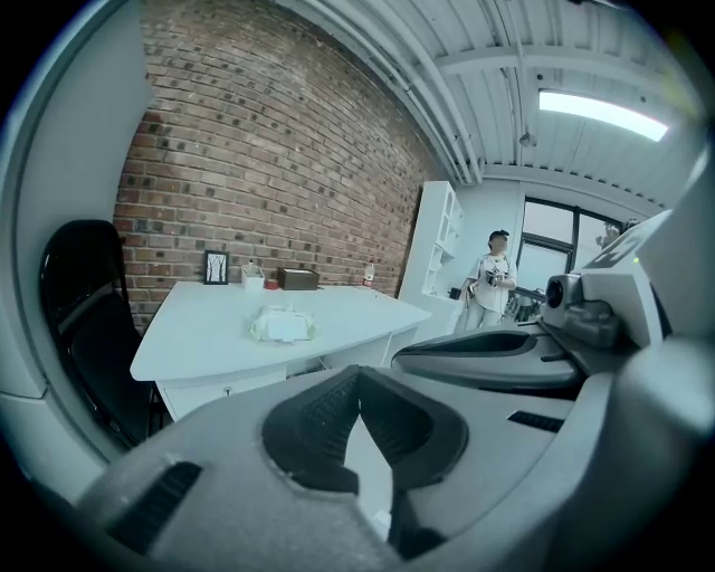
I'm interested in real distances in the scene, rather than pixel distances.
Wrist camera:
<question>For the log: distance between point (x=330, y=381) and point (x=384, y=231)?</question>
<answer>Roughly 1.44 metres.</answer>
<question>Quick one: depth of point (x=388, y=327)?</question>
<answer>Roughly 0.65 metres.</answer>
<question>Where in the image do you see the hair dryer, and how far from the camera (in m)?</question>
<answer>No hair dryer in view.</answer>
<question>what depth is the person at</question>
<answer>Roughly 1.38 metres.</answer>
